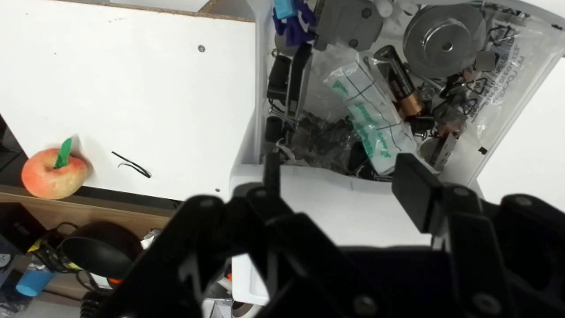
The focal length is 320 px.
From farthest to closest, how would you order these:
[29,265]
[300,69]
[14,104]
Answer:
[29,265] → [14,104] → [300,69]

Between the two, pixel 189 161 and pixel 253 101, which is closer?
pixel 253 101

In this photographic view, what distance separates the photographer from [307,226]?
0.305ft

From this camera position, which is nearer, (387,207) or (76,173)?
(387,207)

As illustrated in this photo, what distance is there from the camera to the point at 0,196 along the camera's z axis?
0.647 meters

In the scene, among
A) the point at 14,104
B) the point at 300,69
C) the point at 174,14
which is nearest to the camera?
the point at 300,69

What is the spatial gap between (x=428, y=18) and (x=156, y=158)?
36.8 centimetres

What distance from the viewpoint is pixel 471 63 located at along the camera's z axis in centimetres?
18.6

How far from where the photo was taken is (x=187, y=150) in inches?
16.41

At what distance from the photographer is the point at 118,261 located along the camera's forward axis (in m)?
0.674

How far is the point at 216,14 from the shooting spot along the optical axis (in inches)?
12.18

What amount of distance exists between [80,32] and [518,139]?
471 millimetres

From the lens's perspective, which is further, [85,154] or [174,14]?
[85,154]

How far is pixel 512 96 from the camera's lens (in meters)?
0.178

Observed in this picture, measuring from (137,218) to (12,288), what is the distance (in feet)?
1.627

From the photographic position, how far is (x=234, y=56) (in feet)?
1.062

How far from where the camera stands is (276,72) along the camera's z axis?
0.213m

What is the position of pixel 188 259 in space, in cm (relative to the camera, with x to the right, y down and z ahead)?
(-2.6, 2.7, 8.8)

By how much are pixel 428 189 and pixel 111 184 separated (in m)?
0.482

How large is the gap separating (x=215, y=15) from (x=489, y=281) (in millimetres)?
309

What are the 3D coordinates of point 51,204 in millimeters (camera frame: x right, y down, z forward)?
(-475, 90, 662)

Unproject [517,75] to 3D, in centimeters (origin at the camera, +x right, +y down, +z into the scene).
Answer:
(12.4, -4.6, 17.3)

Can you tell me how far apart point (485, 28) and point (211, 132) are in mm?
295
